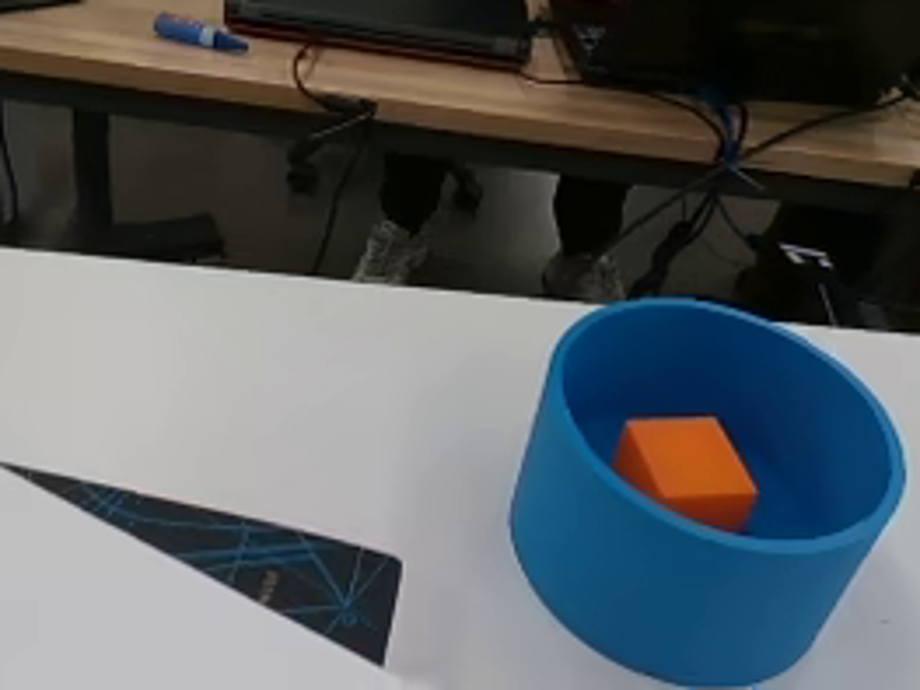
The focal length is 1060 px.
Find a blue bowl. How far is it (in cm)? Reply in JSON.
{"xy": [673, 572], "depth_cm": 46.2}
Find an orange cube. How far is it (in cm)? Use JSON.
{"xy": [690, 471], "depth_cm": 52.6}
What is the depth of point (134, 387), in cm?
61.4
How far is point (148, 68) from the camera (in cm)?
117.3
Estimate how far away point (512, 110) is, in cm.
119.0
